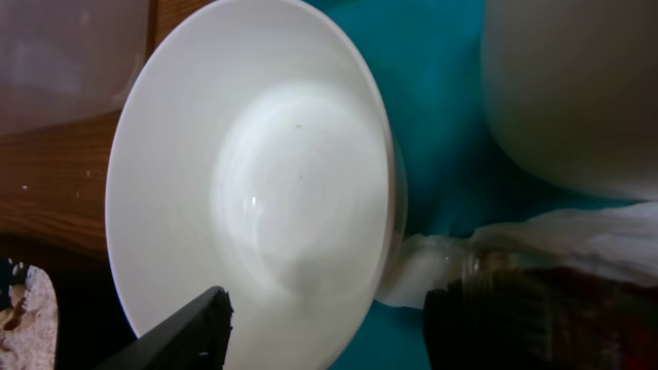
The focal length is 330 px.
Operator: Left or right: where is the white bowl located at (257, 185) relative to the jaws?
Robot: left
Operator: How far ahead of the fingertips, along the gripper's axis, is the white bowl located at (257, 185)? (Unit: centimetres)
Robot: 6.5
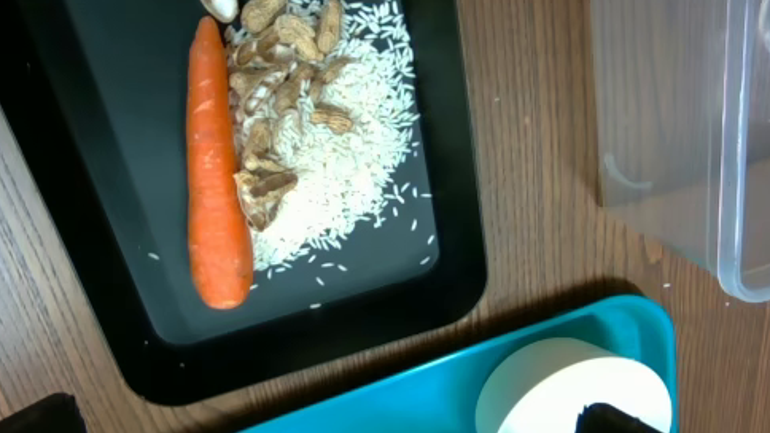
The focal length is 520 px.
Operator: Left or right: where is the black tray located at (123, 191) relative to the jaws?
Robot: left
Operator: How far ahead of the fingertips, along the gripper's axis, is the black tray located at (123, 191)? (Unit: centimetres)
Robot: 16.8
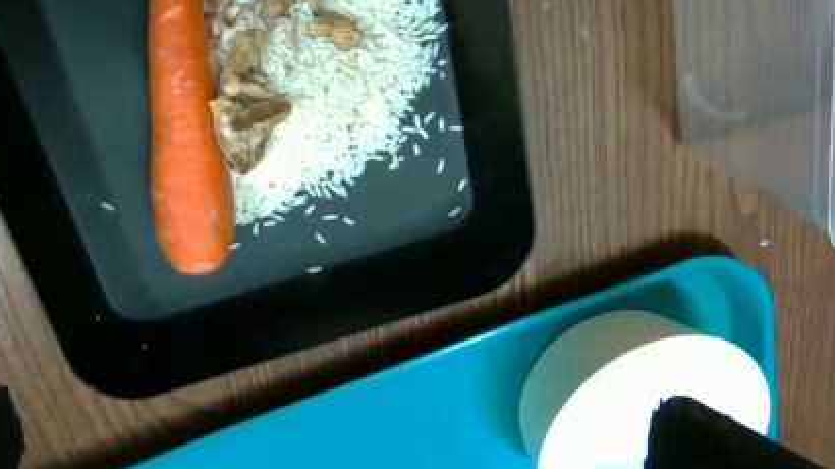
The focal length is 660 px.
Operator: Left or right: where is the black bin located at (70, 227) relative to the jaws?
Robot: left
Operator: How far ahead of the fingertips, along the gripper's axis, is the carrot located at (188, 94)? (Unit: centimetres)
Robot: 15.6
